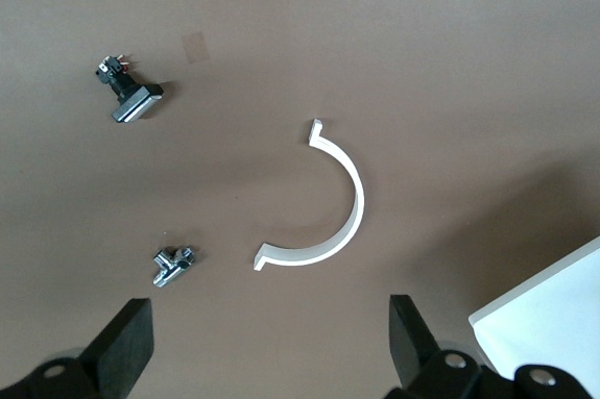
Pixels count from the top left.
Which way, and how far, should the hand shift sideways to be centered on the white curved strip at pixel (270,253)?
left by 2.3 cm

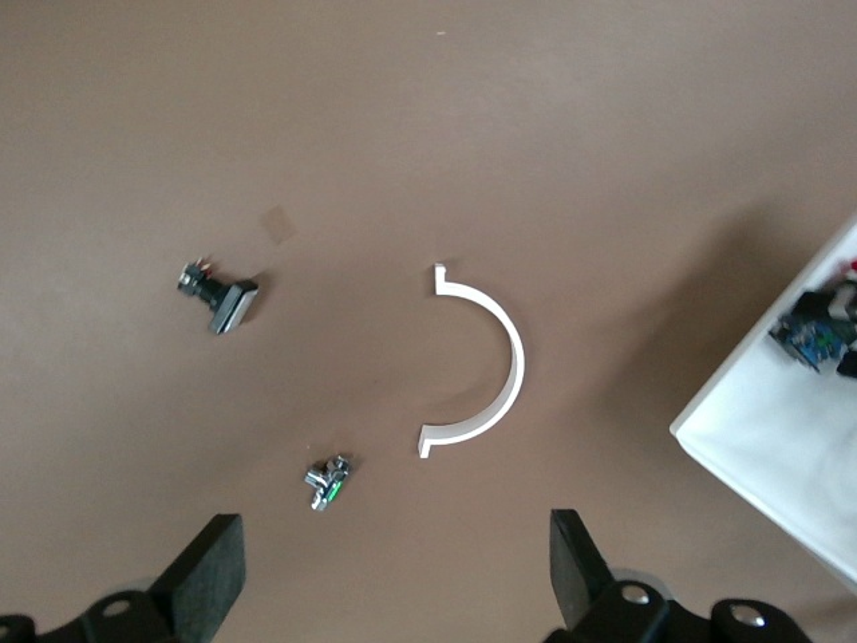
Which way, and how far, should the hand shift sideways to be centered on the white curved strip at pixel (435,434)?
right by 1.3 cm

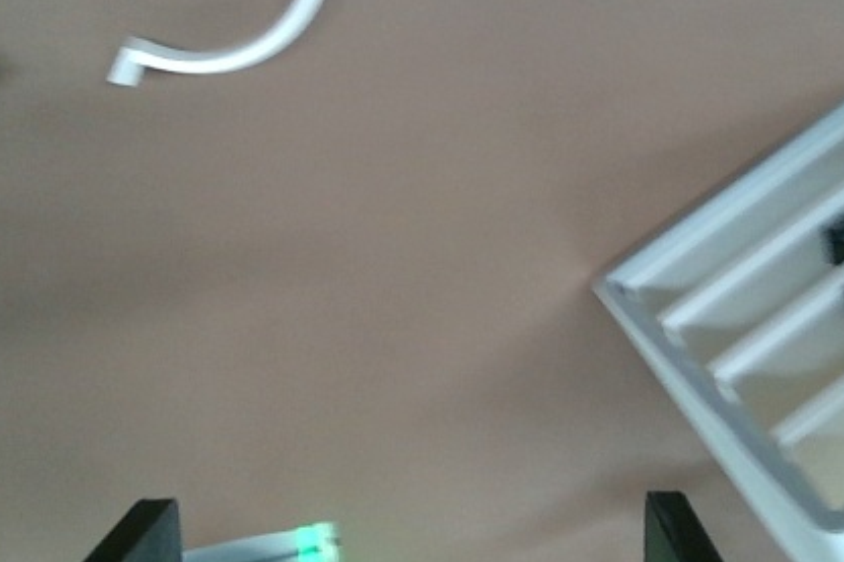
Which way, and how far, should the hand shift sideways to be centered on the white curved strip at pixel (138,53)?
left by 18.6 cm

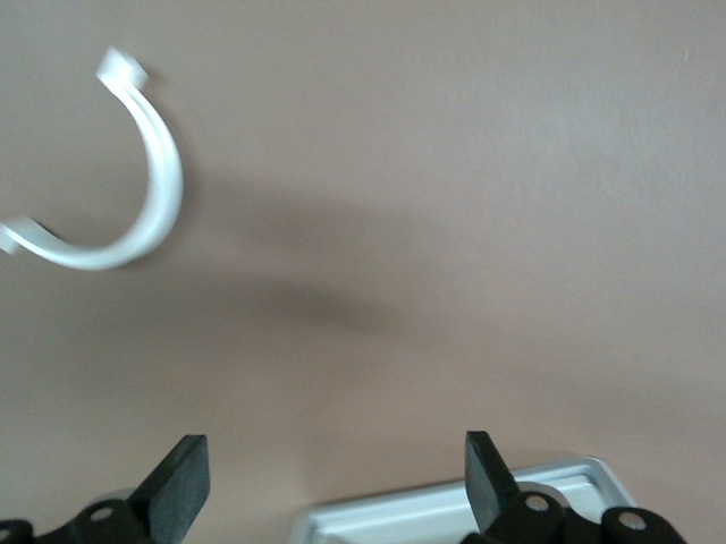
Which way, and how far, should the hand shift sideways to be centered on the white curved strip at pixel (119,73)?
left by 17.4 cm

